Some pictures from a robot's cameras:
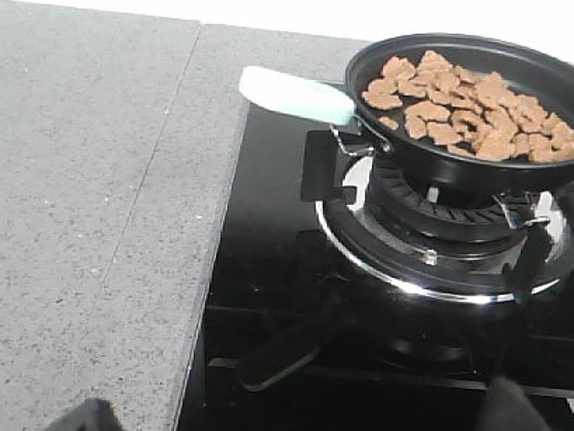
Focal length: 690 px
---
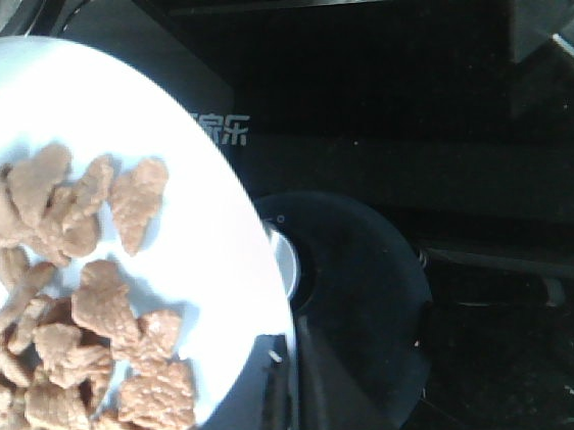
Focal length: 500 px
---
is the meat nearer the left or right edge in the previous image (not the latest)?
right

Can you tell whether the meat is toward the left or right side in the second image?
left

